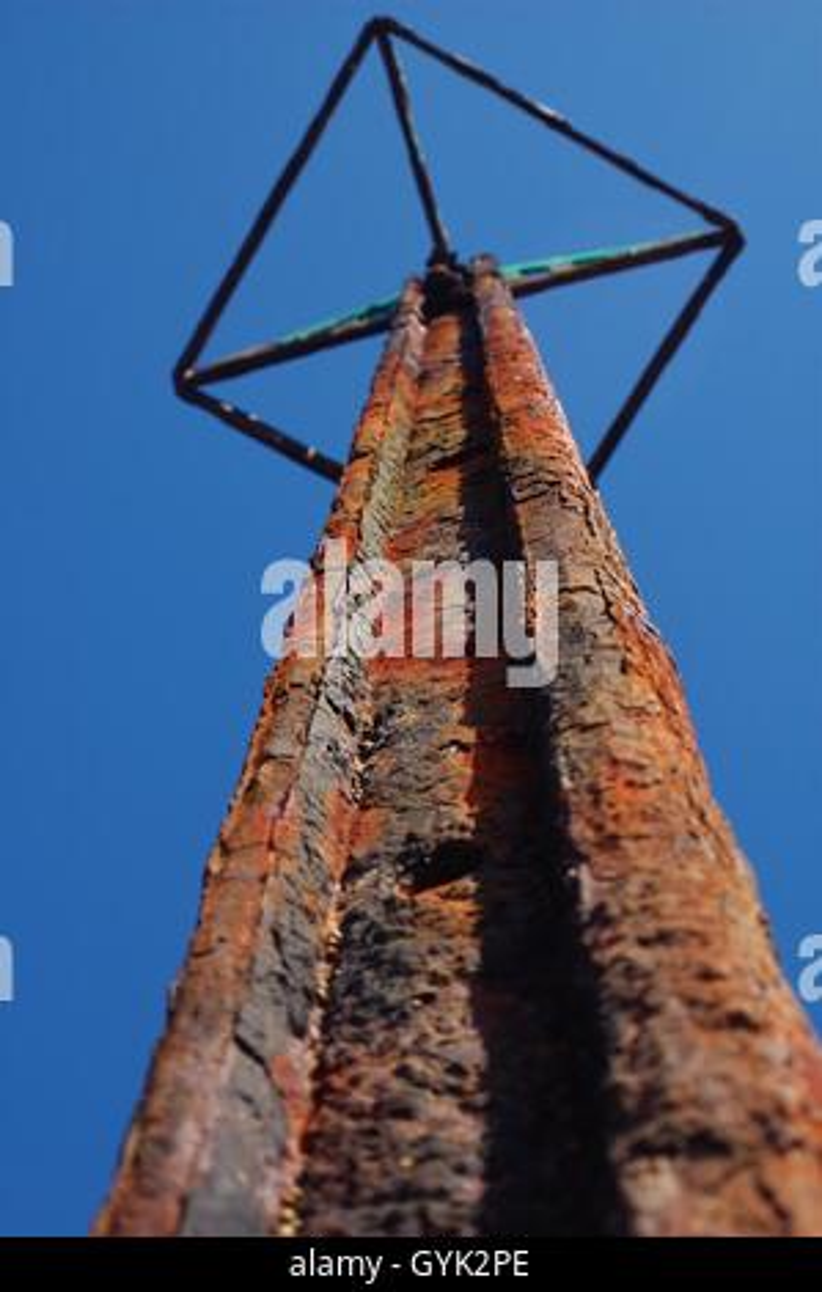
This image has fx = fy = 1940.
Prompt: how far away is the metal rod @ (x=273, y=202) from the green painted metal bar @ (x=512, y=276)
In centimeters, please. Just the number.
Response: 37.3

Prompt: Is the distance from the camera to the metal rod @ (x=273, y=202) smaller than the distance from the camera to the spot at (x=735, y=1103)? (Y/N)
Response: N

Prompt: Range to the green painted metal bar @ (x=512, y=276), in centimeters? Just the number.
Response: 291.2

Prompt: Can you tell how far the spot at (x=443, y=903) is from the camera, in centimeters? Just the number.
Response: 151.2

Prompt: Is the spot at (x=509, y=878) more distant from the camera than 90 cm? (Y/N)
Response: Y

